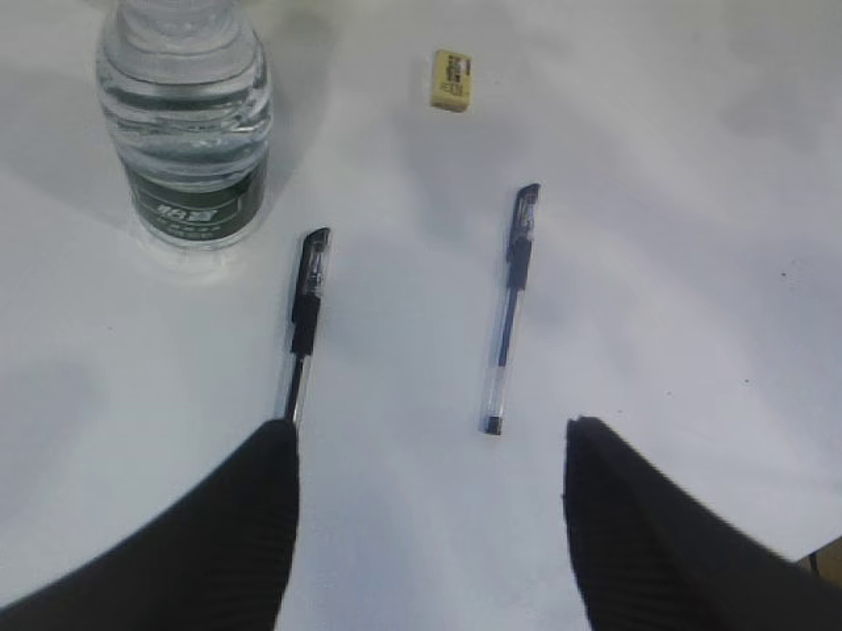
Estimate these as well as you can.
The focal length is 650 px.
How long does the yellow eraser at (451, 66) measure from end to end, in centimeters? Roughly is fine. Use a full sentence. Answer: The estimated length of the yellow eraser at (451, 66) is 3 centimeters.
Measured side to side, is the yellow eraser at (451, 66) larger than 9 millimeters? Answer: Yes
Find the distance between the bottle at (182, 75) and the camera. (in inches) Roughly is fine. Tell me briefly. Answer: The bottle at (182, 75) is at a depth of 8 inches.
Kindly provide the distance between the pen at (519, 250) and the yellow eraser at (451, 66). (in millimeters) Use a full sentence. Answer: The segment joining the pen at (519, 250) and the yellow eraser at (451, 66) has a length of 118 millimeters.
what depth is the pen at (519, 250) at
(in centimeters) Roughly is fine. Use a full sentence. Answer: The pen at (519, 250) lies at roughly 37 centimeters from the camera.
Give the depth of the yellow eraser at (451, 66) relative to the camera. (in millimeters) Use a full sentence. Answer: From the lens, the yellow eraser at (451, 66) is about 386 millimeters away.
